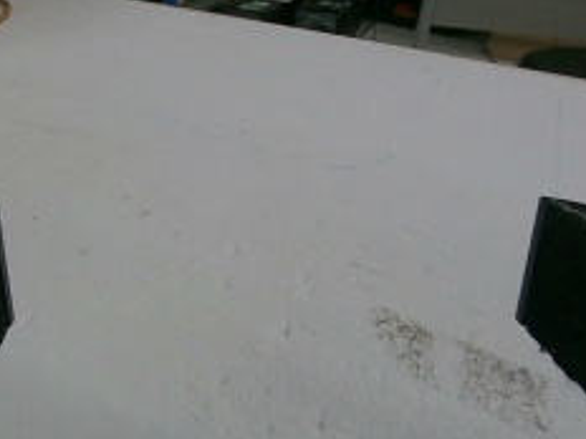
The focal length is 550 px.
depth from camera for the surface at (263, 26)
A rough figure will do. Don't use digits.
forty-five centimetres

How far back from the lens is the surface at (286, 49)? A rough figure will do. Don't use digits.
forty centimetres

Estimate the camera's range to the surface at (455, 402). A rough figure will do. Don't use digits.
sixteen centimetres

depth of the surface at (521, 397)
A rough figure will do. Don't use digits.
seventeen centimetres

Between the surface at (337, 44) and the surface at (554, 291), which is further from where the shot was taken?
the surface at (337, 44)

